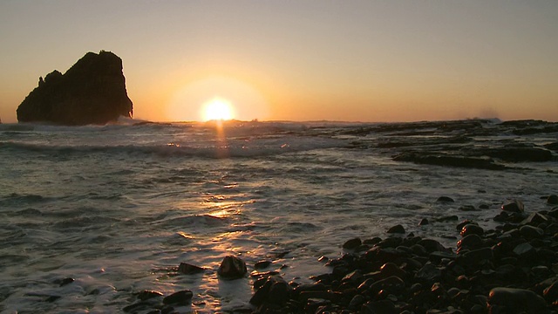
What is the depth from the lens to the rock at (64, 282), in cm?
376.4
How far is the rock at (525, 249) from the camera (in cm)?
396.5
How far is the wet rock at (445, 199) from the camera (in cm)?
709.6
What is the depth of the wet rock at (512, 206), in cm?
626.2
